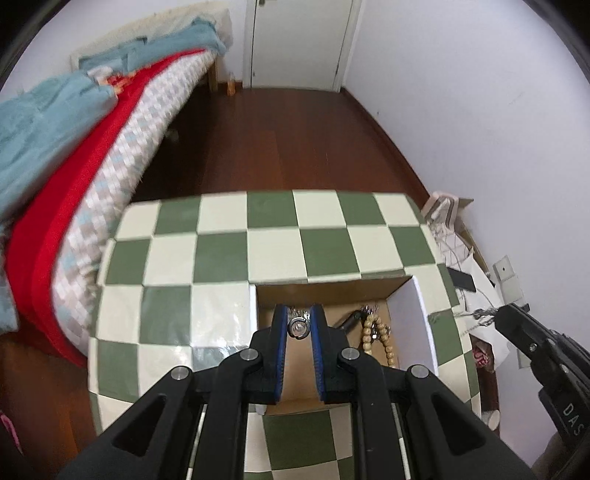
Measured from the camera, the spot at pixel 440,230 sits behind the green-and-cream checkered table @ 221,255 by 415 millimeters.
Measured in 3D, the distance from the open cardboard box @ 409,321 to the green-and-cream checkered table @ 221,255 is 257 millimeters.
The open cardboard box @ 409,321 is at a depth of 236 millimeters.
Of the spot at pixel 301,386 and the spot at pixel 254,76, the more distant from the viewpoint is the spot at pixel 254,76.
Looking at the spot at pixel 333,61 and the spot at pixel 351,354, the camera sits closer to the spot at pixel 351,354.
